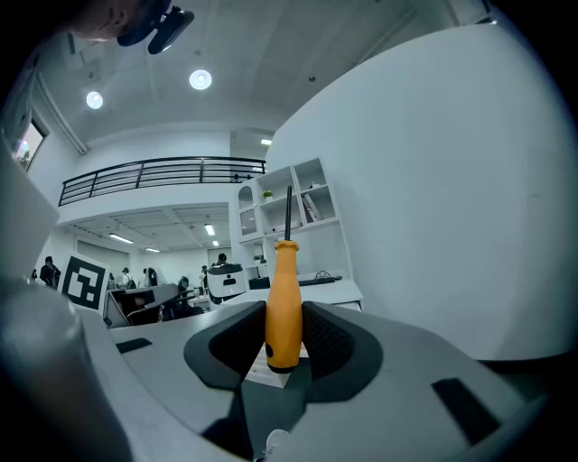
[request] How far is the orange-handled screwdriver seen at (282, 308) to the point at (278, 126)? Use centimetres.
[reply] Roughly 503cm
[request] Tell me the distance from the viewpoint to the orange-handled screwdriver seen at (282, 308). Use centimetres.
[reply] Roughly 10cm
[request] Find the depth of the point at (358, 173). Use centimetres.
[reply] Roughly 111cm
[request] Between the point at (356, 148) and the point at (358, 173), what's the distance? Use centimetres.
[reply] Roughly 25cm
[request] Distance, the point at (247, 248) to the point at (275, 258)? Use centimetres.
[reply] Roughly 32cm
